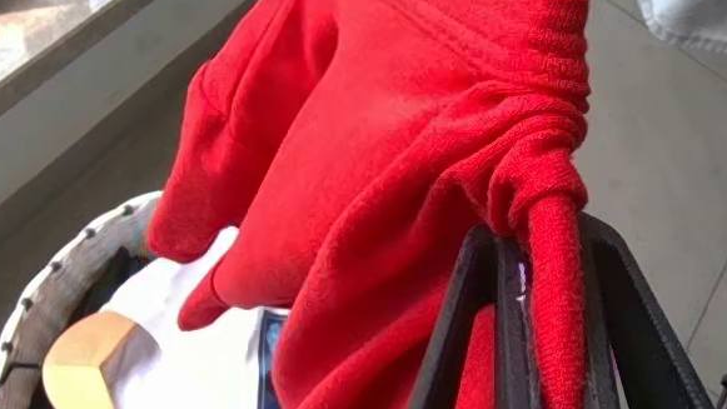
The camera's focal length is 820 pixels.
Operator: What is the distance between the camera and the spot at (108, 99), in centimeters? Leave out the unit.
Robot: 113.7
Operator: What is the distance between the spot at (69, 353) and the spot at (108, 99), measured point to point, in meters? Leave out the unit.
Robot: 0.502
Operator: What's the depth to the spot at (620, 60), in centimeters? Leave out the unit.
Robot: 149.5
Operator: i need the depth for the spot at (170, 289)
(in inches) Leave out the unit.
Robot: 29.6
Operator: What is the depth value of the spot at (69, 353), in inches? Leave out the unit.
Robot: 28.3
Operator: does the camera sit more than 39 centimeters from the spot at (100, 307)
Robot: yes
